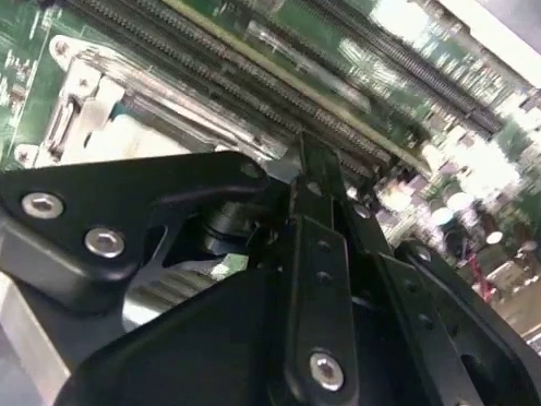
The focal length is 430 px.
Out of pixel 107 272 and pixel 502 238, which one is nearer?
pixel 107 272

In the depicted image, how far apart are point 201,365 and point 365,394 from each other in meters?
0.03

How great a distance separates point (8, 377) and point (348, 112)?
18.4 centimetres

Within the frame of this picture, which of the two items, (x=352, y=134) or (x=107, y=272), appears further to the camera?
(x=352, y=134)

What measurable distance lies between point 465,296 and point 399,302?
31 millimetres

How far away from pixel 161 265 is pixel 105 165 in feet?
0.09

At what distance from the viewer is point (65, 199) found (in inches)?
2.97

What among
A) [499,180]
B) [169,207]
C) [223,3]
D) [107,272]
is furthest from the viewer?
[499,180]

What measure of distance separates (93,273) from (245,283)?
2.8 cm

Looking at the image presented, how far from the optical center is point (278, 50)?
15.0 centimetres

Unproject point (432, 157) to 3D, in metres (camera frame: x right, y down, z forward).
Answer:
(0.059, -0.017, 0.156)

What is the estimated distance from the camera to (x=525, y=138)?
0.16 m

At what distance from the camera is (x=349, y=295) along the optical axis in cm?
8.2

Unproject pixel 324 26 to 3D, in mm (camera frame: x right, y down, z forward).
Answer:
(18, -60, 144)

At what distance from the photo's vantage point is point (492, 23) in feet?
0.24

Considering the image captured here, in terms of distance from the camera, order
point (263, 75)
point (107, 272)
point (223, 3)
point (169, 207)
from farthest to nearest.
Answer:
point (263, 75) > point (223, 3) > point (169, 207) > point (107, 272)

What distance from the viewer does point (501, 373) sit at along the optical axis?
9.1cm

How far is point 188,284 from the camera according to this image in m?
0.23

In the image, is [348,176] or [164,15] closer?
[164,15]

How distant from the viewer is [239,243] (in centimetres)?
11.1

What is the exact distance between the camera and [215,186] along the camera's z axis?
100mm

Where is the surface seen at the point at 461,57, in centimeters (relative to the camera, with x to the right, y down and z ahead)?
(6.8, -5.1, 14.8)
